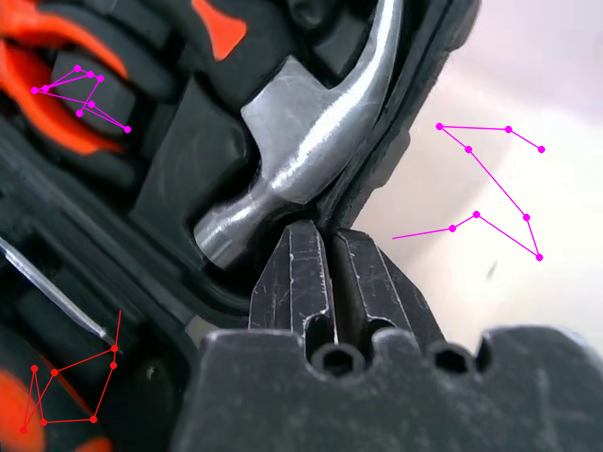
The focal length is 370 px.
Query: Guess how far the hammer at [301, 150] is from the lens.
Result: 10.3 cm.
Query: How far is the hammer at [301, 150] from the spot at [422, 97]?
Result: 3.3 cm.
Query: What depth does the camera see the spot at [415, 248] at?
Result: 15.3 cm.
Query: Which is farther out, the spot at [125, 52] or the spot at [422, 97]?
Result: The spot at [125, 52].
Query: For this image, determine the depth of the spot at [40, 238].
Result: 13.8 cm.
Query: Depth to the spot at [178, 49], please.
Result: 12.2 cm.
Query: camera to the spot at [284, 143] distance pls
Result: 10.5 cm.
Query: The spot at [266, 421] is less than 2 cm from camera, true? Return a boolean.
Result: False
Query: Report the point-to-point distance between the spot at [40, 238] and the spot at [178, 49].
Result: 8.6 cm.
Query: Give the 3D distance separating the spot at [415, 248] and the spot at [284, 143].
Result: 7.9 cm.
